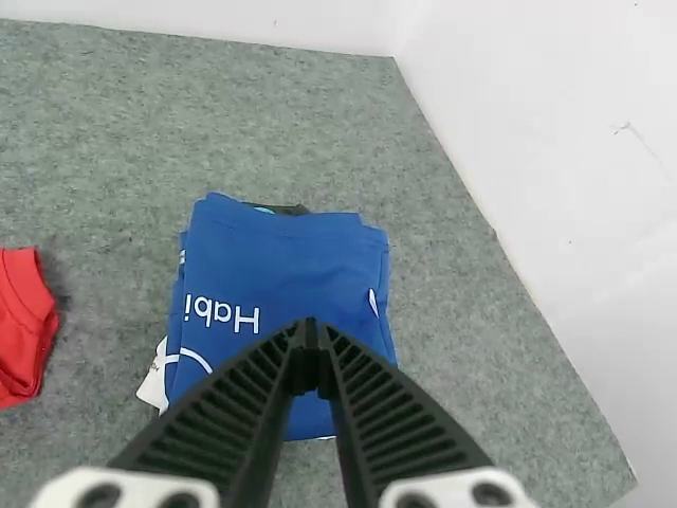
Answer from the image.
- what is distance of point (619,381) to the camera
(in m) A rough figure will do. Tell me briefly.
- Close to 0.48 m.
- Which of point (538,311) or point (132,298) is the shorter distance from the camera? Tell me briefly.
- It looks like point (132,298) is nearer.
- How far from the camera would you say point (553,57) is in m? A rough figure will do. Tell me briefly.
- It's roughly 0.49 m from the lens.
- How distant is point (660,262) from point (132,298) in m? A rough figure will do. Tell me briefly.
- Approximately 0.45 m.
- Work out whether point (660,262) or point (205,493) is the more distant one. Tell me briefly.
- It would be point (660,262).
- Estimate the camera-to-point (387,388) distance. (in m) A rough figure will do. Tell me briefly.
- Depth: 0.10 m.
